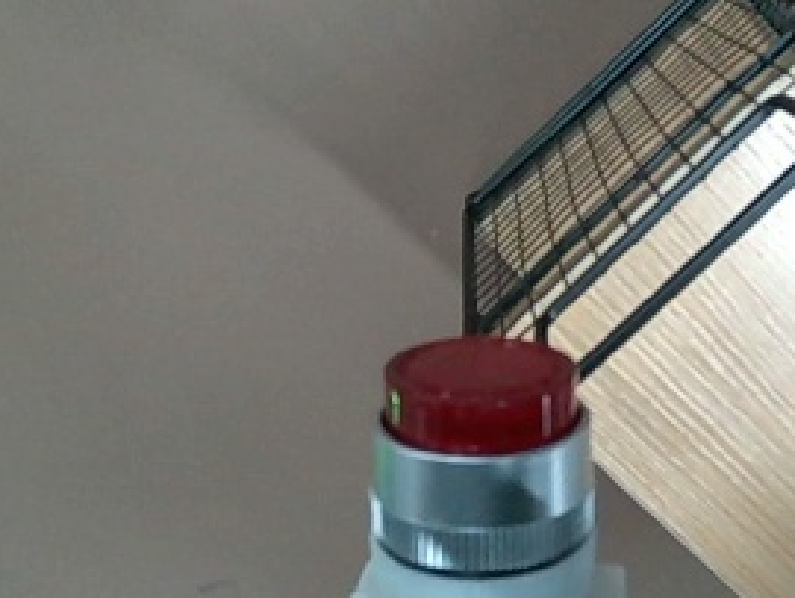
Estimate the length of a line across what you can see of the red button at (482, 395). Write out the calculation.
Physical size ≈ 2.2 cm
Edges: (388, 390), (576, 401)
Size in pixels = √((576 − 388)² + (401 − 390)²) = 188 px
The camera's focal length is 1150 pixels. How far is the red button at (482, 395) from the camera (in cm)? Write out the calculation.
Depth = focal length × physical size ÷ size in pixels = 1150 × 2.2 ÷ 188 = 13.5 cm
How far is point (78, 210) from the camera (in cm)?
51.0
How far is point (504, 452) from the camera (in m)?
0.131
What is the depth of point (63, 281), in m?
0.520
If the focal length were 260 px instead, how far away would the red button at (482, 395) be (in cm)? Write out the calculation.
Depth = focal length × physical size ÷ size in pixels = 260 × 2.2 ÷ 188 = 3.0 cm
